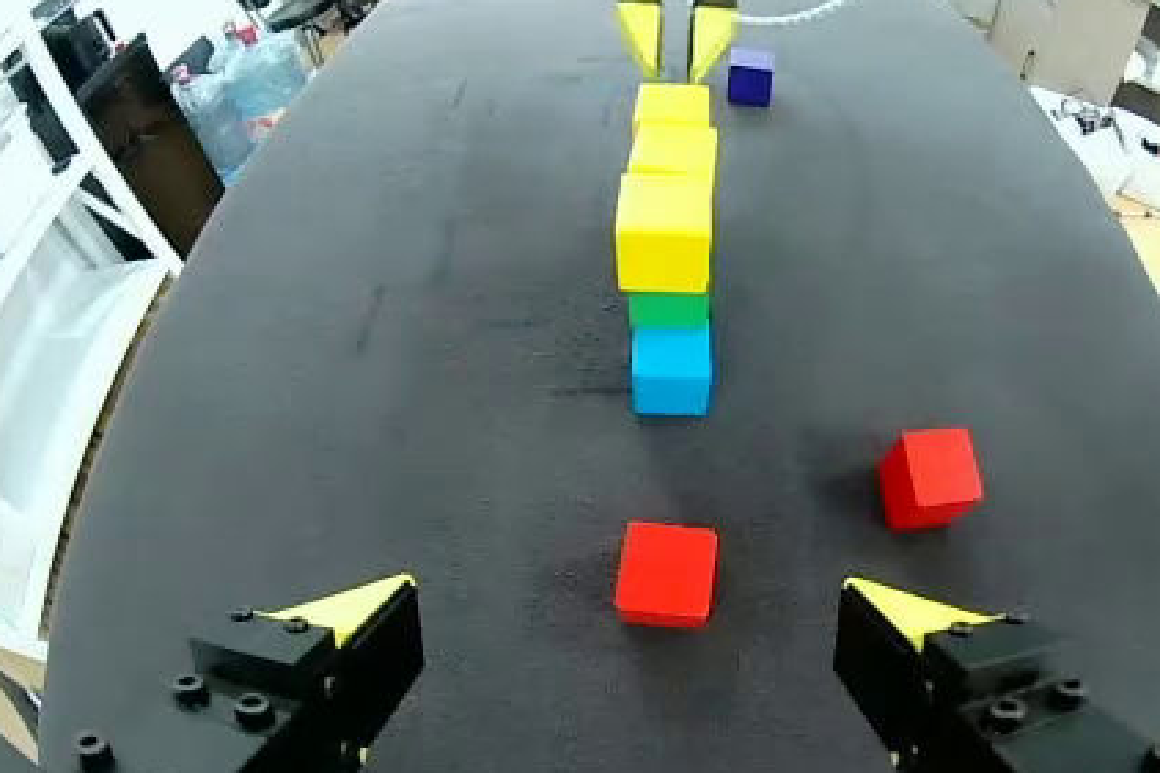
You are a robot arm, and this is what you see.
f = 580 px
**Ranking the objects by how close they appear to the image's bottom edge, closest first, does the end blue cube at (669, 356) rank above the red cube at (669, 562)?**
no

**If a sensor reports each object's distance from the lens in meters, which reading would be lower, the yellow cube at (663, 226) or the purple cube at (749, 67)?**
the yellow cube

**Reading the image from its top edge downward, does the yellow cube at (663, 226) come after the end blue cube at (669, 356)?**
no

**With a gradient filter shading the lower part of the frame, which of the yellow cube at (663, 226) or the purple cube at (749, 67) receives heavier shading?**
the yellow cube

